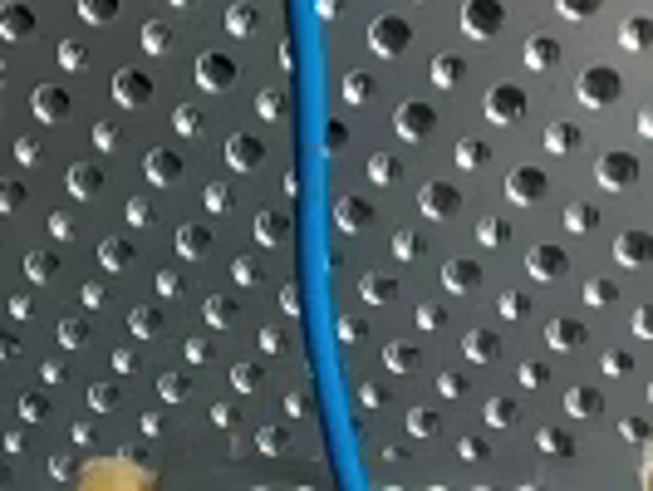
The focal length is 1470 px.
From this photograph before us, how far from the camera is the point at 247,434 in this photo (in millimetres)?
373

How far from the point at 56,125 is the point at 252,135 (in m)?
0.045

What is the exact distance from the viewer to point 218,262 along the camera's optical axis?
0.348m

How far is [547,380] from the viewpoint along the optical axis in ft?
1.139

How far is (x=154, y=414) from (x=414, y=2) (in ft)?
0.442

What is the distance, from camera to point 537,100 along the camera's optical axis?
1.017 feet

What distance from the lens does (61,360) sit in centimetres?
37.2

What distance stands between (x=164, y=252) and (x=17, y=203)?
37 millimetres

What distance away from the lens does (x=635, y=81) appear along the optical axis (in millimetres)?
304

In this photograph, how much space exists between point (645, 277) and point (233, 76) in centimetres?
10.2

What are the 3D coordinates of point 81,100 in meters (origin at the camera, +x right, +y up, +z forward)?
(-0.054, 0.032, 0.332)

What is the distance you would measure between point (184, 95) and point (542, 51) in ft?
0.258

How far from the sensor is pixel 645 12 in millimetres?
296

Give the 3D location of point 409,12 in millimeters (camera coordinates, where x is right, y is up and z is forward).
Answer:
(17, 48, 306)

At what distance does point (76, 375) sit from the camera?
374 millimetres

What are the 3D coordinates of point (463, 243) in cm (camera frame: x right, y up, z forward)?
(3.1, 0.1, 33.2)

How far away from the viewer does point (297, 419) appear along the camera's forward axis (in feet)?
1.206
